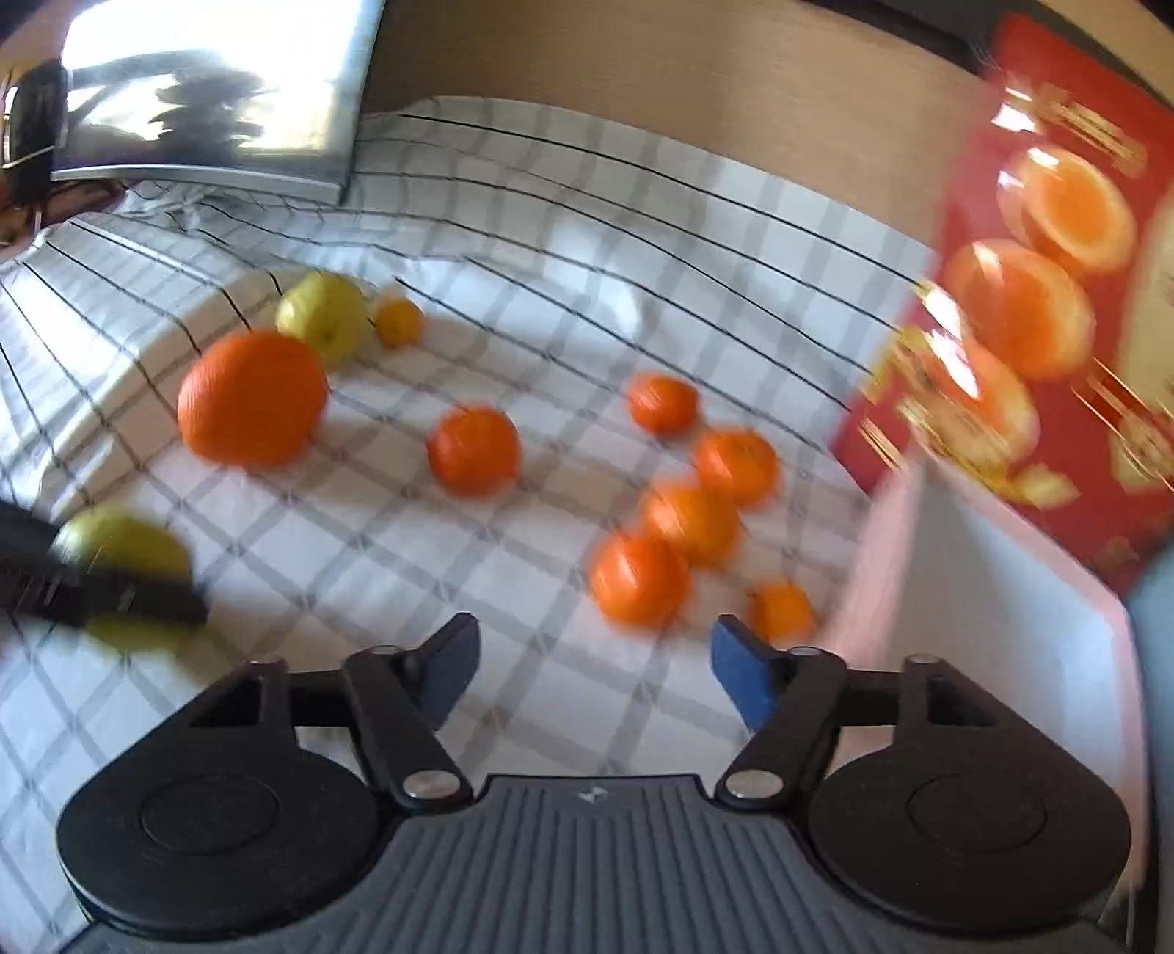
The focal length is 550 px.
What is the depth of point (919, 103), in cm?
24.8
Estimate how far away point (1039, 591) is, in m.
0.26
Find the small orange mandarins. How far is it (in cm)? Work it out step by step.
Pixel: (639, 580)
Edge pixels: (595, 554), (683, 608)
Size in pixels = sqrt((683 - 595)^2 + (608 - 554)^2) = 103 px
Actual size: about 4.2 cm
Distance from the camera = focal length * actual size / size in pixels = 550 * 4.2 / 103 = 22.4 cm
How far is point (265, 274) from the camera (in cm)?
31.4
